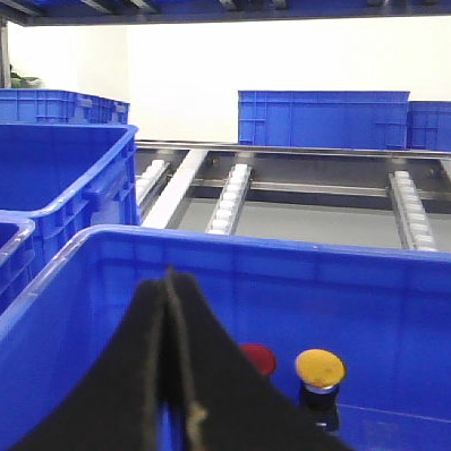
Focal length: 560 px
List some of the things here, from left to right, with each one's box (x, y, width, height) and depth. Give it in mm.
- blue plastic bin: [239, 91, 170, 59], 1423 mm
- black bottle with yellow cap: [296, 349, 51, 83], 453 mm

